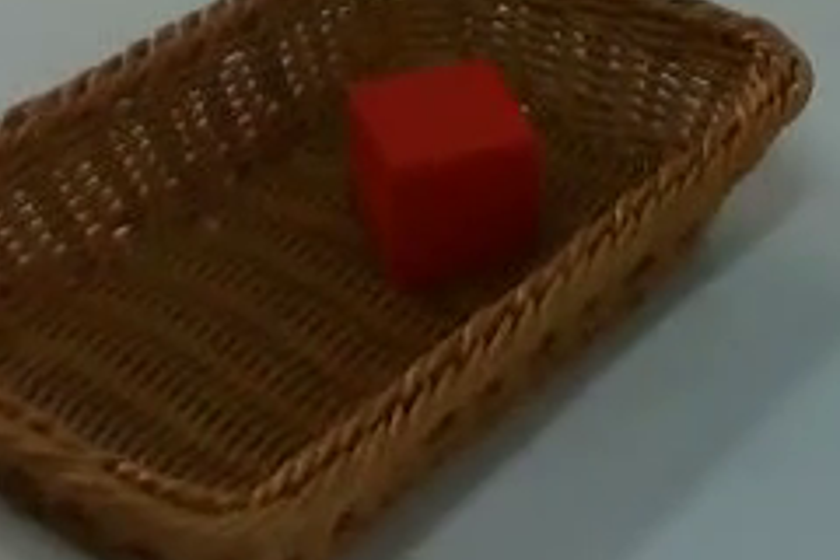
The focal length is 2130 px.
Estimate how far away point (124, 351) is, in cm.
64.4
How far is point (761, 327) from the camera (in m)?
0.69
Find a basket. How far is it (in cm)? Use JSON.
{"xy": [120, 302], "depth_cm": 66.3}
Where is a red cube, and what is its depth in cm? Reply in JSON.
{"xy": [449, 169], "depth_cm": 64.0}
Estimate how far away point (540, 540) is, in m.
0.61
